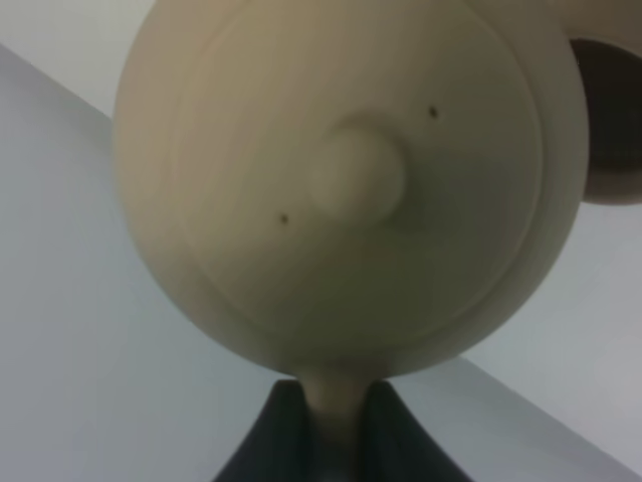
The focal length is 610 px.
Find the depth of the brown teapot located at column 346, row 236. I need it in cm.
I'd say 9.2 centimeters.
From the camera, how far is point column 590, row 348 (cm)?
About 29.8 centimeters.
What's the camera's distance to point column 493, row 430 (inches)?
Estimated at 14.1 inches.
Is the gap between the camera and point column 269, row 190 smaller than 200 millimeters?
Yes.
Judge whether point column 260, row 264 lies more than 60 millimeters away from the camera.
Yes.
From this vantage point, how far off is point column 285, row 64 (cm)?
8.6 centimeters, roughly.
